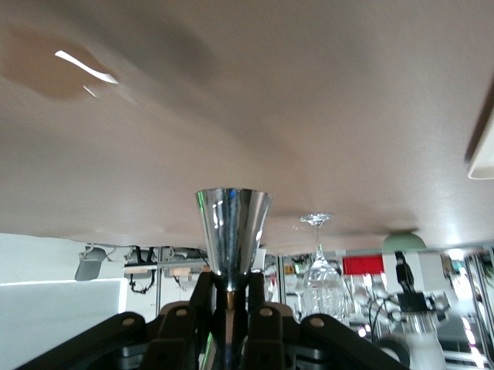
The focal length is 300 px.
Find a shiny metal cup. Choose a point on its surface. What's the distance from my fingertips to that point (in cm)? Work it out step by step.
Where the fingertips would meet: at (230, 301), depth ≈ 16.4 cm
Shiny metal cup: at (234, 213), depth ≈ 13.7 cm
Forward = object depth − fingertip depth = 13.7 − 16.4 = -2.7 cm
Right of the fingertips ≈ 0.3 cm
Down from the fingertips ≈ -5.1 cm
Straight-line distance = √(forward² + right² + down²) = √((-2.7)² + 0.3² + (-5.1)²) = 5.8 cm
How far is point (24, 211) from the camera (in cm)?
46.5
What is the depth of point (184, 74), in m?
0.165
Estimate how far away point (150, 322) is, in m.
0.120
